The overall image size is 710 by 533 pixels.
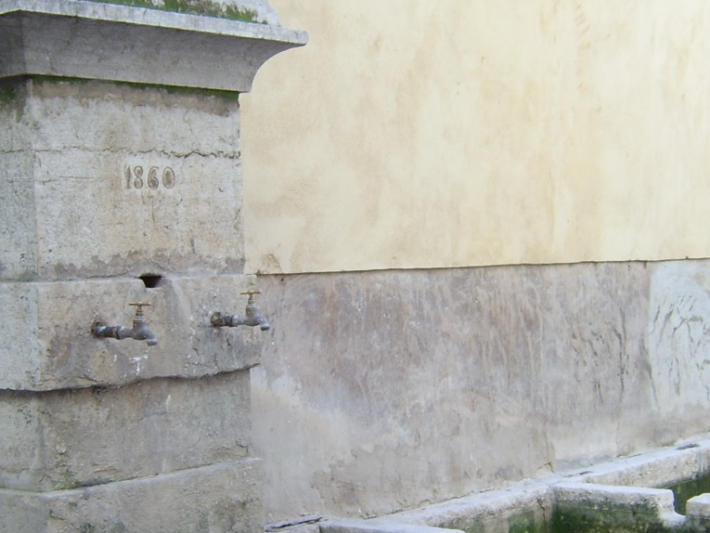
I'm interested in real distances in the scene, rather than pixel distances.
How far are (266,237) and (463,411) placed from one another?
122 cm

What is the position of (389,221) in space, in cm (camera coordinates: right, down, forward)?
(12, -16, 518)

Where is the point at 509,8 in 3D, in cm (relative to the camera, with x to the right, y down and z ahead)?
(62, -103, 584)

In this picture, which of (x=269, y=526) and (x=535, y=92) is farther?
(x=535, y=92)

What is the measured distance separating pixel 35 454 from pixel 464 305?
8.25 ft

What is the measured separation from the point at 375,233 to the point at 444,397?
698 mm

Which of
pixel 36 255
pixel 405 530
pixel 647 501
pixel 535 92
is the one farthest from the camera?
pixel 535 92

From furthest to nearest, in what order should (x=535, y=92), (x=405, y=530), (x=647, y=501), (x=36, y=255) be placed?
(x=535, y=92) → (x=647, y=501) → (x=405, y=530) → (x=36, y=255)

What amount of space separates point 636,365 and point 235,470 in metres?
3.16

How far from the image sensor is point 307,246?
190 inches

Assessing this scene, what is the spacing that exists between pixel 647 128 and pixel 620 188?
1.27 ft

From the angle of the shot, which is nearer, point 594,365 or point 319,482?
point 319,482

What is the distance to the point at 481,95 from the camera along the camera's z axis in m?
5.67

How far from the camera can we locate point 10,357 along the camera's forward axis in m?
3.29

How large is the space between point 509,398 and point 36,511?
2763 millimetres

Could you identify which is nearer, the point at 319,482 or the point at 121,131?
the point at 121,131

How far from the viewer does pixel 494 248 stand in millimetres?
5687

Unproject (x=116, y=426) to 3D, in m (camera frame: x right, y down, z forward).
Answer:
(-0.58, 0.39, 3.44)

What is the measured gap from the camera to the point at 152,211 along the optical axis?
3561 mm

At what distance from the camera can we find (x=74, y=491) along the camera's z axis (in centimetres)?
330

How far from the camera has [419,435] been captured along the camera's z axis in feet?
17.1

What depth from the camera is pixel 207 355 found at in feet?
12.0

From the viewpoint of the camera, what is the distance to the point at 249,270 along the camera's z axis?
4.57m
